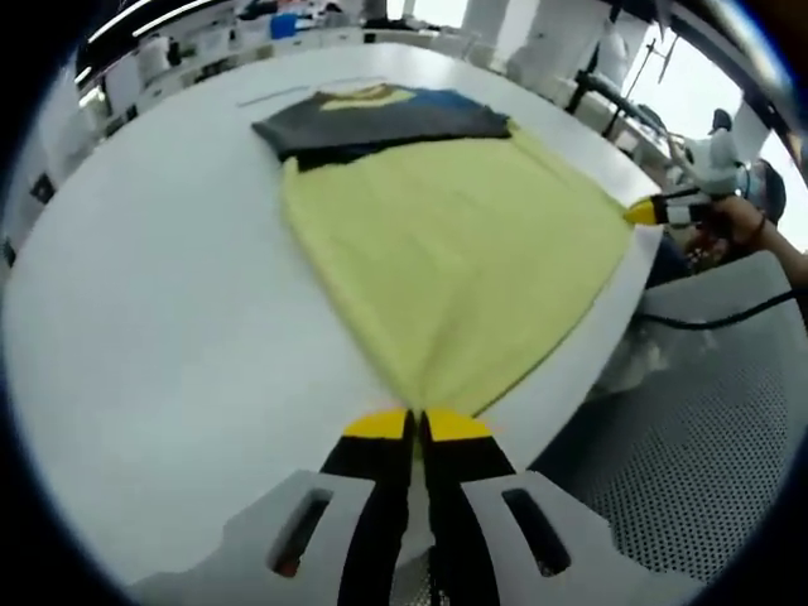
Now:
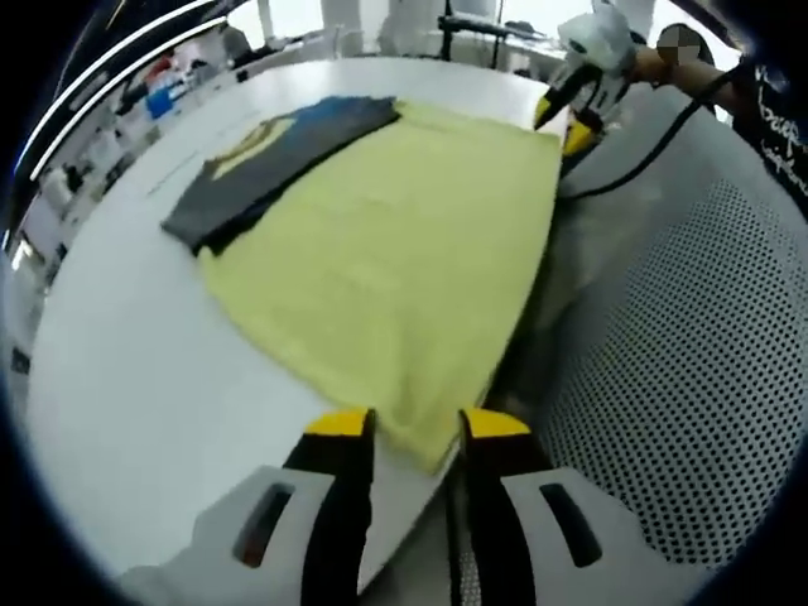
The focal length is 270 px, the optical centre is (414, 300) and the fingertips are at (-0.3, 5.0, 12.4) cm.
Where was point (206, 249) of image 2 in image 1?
[293, 161]
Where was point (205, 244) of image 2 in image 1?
[294, 156]
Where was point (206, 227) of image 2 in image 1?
[300, 143]
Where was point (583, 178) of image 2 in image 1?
[665, 302]
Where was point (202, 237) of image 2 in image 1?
[294, 149]
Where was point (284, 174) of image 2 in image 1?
[391, 135]
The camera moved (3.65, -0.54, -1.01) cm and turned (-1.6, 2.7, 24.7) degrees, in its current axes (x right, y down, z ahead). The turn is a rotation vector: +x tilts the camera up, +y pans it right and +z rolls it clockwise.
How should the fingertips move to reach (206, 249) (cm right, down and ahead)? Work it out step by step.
In image 1: (293, 161)
Lens distortion: too large to triangulate
Estimated depth ≈ 18.7 cm
Right of the camera ≈ -18.8 cm
Down from the camera ≈ -4.6 cm
Offset = (right, down, depth) - fingertips = (-18.8, -4.6, 18.7) - (-0.3, 5.0, 12.4) = (-18.5, -9.6, 6.3) cm
Would closing now pinch that exact spot? no
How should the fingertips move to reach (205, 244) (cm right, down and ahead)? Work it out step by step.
In image 1: (294, 156)
Lens distortion: too large to triangulate
Estimated depth ≈ 18.5 cm
Right of the camera ≈ -18.9 cm
Down from the camera ≈ -5.1 cm
Offset = (right, down, depth) - fingertips = (-18.9, -5.1, 18.5) - (-0.3, 5.0, 12.4) = (-18.6, -10.1, 6.1) cm
Would closing now pinch that exact spot? no
